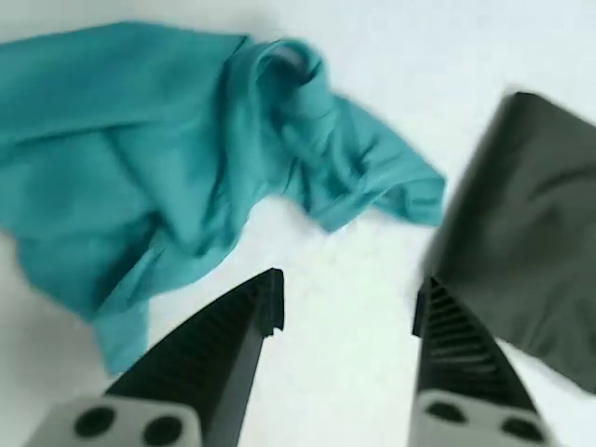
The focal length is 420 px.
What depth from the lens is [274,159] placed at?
259mm

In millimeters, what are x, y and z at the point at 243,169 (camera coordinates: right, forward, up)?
(-39, 250, 32)

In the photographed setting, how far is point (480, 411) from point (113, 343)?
23.4 centimetres

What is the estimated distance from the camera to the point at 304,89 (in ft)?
0.755

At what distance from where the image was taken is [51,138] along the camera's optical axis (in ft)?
0.812

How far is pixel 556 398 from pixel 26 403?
0.350m

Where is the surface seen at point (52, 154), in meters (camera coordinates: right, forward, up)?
(-0.150, 0.248, 0.041)

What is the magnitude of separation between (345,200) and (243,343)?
16.0cm

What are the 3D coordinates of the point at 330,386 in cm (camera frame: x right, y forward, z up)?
(1.4, 27.7, -10.7)

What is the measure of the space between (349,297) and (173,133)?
0.488 feet

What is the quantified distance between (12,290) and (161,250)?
0.097 m

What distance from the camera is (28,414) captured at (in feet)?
0.873

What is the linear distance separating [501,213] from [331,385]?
0.502 feet

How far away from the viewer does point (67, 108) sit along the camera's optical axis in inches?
9.51

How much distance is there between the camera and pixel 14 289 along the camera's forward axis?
25.8 cm

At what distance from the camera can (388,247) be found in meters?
0.272

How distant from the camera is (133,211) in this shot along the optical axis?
0.250 meters

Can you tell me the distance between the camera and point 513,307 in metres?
0.255
